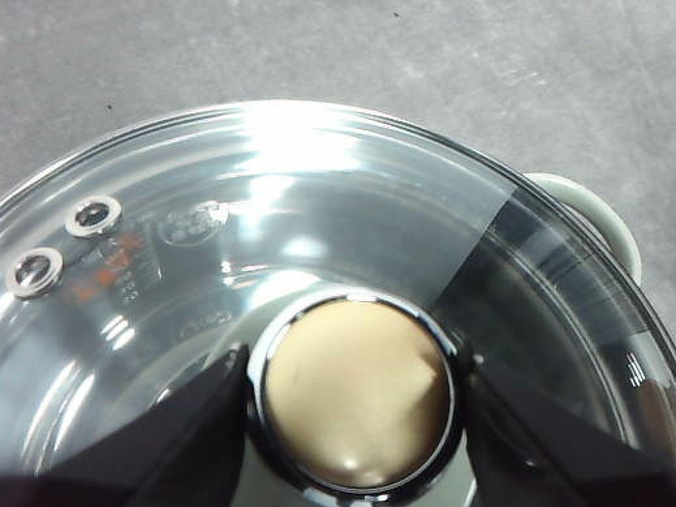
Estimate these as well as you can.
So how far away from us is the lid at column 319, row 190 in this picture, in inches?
Somewhere near 8.8 inches.
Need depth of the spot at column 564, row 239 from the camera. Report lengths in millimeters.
Around 215 millimeters.
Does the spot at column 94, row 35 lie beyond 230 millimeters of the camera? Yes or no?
Yes.
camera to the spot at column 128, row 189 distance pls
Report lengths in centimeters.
Roughly 20.5 centimeters.
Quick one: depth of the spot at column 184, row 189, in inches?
The spot at column 184, row 189 sits about 8.4 inches away.
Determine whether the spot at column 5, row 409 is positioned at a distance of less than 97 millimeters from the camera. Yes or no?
No.
